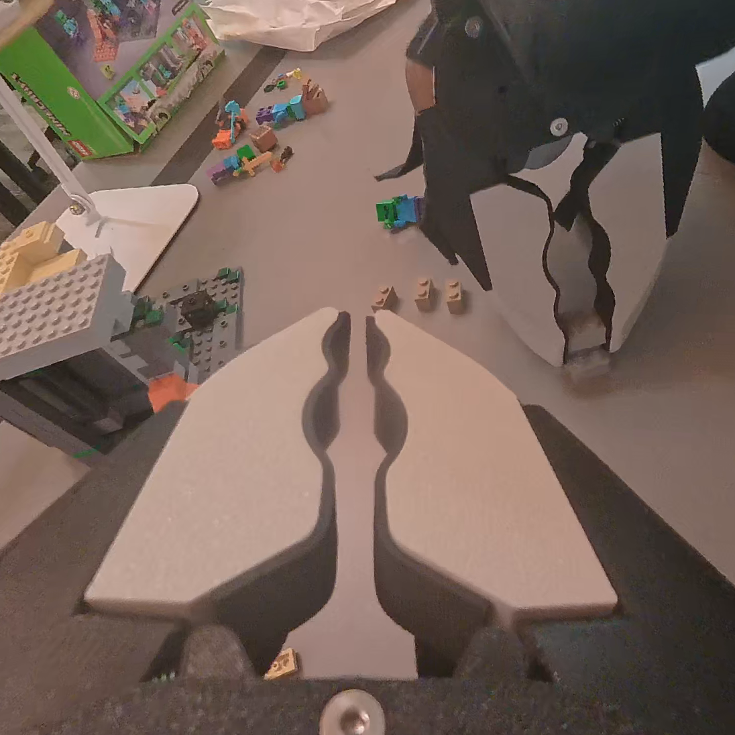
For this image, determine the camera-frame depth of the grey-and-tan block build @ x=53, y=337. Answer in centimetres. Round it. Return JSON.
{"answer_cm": 23}
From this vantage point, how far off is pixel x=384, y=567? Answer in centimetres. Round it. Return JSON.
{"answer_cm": 7}
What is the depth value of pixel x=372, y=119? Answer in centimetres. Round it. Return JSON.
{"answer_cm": 43}
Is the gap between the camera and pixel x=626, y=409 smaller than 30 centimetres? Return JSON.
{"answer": true}
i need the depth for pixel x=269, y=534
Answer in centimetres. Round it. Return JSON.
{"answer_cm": 7}
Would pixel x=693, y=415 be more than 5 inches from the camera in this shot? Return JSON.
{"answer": true}
